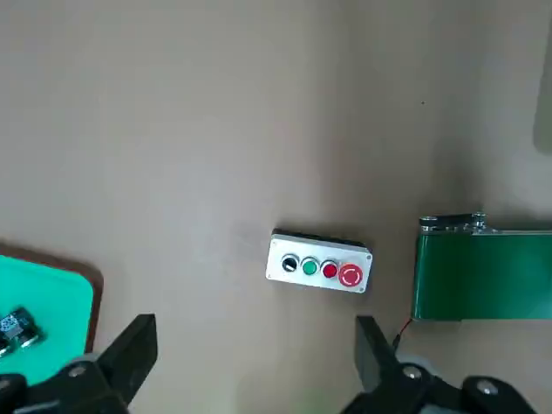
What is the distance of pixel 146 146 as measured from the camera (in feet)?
1.942

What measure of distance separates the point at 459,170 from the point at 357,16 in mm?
315

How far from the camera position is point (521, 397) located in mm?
84

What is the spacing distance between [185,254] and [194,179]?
14.2cm

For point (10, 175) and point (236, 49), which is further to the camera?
point (10, 175)

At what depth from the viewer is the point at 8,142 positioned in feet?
1.940

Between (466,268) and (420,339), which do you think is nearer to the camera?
(466,268)

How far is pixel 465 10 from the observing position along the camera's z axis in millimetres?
549

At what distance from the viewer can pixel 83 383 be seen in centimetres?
9.1

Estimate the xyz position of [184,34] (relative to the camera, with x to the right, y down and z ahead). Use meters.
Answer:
(-0.151, -0.284, 0.558)

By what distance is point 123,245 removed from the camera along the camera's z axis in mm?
626

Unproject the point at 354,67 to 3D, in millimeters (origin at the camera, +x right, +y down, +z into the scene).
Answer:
(131, -233, 566)

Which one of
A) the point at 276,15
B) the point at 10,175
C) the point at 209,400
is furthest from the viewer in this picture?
the point at 209,400

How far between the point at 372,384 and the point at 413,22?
601 mm

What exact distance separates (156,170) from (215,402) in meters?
0.481

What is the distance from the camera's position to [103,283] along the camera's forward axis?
2.098 ft

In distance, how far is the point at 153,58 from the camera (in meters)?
0.565

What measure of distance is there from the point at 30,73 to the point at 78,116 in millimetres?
100

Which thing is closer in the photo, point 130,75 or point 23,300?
point 130,75

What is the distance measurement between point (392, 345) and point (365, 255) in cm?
23.1

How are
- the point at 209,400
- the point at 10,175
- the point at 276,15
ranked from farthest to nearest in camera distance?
the point at 209,400 → the point at 10,175 → the point at 276,15

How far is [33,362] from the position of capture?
66.4 centimetres

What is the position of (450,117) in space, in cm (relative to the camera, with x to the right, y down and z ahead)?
(30.0, -15.4, 58.0)
